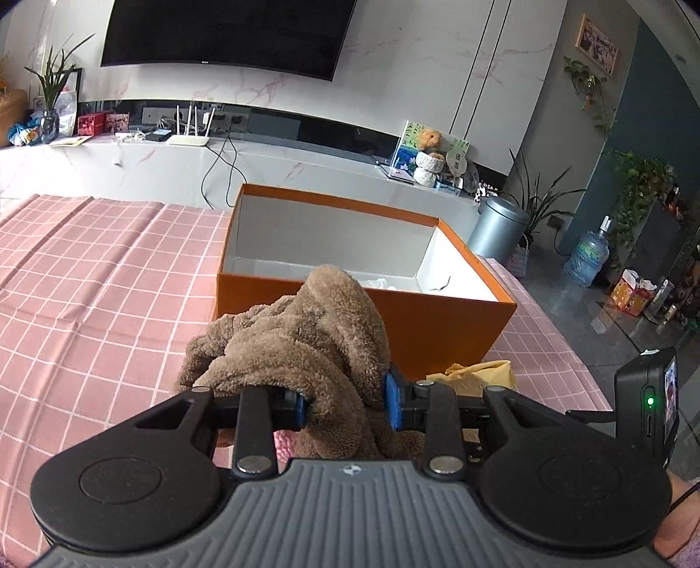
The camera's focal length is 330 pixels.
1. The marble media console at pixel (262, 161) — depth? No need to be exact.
1.3 metres
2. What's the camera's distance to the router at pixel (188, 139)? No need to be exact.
1.3 metres
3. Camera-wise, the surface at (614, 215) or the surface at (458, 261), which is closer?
the surface at (458, 261)
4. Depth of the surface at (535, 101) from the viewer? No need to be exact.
1.5 metres
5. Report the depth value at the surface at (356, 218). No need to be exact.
0.5 metres
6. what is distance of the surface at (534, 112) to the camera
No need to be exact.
1.5 metres
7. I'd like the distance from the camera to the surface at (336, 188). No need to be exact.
1.5 metres
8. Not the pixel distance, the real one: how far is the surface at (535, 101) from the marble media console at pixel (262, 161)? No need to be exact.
1.6 metres
